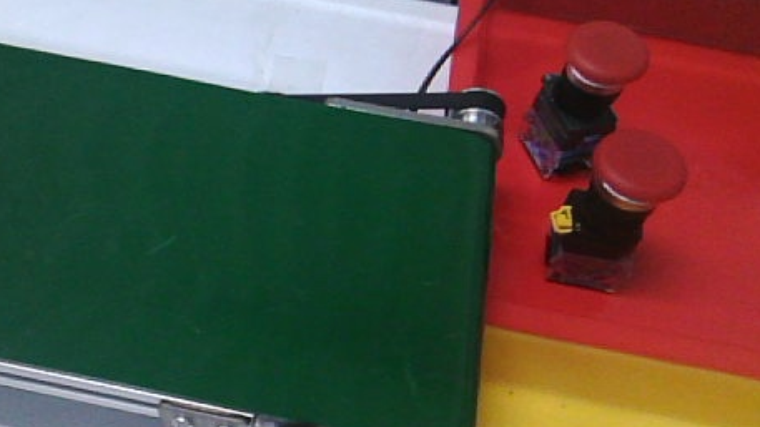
Query: depth from camera for the red button at (604,52)
Result: ~14.8 in.
Query: The red tray is how far from the camera?
Result: ~15.7 in.
Query: Not the length, the width: how wide is the red button at (604,52)?
Result: ~1.4 in.
